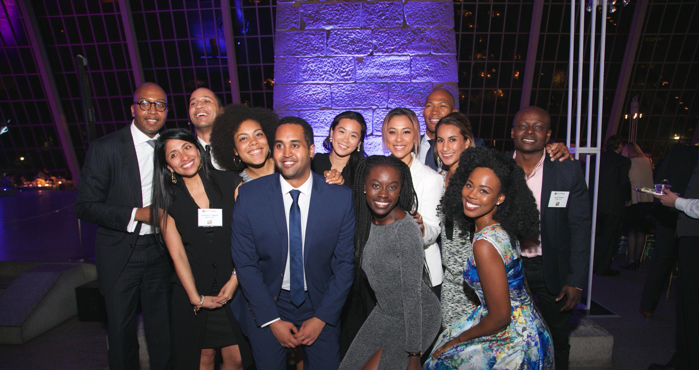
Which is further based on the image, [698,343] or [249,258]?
[698,343]

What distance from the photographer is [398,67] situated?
12.1 feet

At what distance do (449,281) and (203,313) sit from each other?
157 centimetres

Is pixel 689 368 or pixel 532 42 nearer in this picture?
pixel 689 368

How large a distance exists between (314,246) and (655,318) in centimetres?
408

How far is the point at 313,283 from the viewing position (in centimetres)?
209

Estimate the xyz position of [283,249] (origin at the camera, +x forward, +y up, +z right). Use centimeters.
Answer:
(204, -37, -38)

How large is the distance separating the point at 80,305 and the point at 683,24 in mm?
15701

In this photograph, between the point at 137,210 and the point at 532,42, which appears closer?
the point at 137,210

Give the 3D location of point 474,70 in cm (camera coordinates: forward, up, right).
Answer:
(1139, 366, 400)

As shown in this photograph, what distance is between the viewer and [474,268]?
5.82ft

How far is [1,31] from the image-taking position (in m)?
10.8

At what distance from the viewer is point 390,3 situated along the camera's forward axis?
142 inches

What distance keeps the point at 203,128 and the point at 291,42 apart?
127 cm

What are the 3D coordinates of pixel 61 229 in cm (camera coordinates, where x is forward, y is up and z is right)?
(641, -80, -518)

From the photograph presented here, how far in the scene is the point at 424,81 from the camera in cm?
369

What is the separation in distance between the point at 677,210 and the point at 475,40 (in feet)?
31.3

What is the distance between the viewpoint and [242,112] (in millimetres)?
2824

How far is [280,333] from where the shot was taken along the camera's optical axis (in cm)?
200

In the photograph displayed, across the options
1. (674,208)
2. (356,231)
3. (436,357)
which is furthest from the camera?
(674,208)

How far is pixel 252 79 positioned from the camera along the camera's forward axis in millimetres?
11320

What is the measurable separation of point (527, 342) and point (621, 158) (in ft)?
15.8

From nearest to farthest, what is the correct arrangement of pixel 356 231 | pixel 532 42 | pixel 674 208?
pixel 356 231 → pixel 674 208 → pixel 532 42
